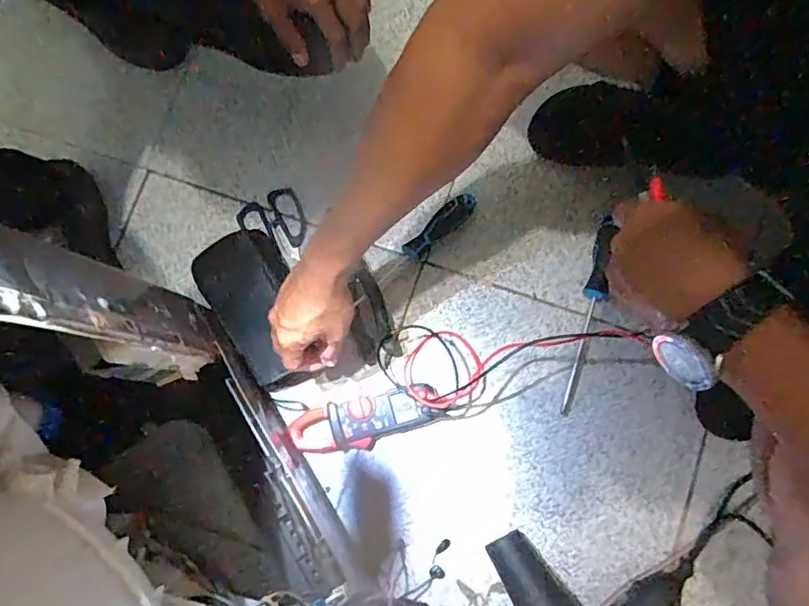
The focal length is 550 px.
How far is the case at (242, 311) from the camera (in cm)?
68.1
